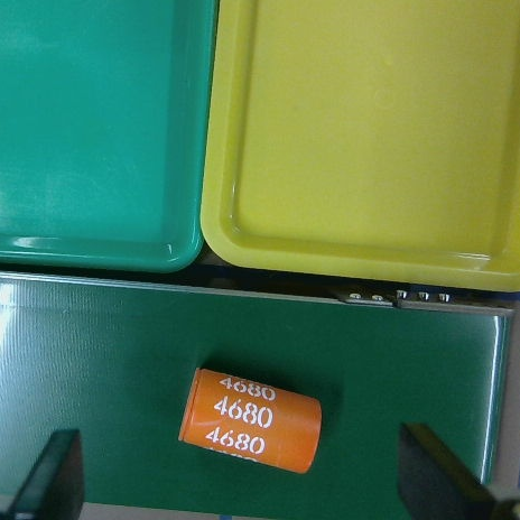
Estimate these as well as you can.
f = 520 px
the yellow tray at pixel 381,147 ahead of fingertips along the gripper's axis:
0.256 m
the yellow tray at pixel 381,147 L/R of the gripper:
Right
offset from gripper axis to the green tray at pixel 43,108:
Left 0.134 m; up 0.141 m
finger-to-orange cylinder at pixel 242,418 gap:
0.169 m
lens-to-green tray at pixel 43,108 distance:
0.406 m
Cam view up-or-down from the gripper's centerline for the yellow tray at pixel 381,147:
Up
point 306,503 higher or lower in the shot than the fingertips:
Lower
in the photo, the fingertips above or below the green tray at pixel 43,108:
Below
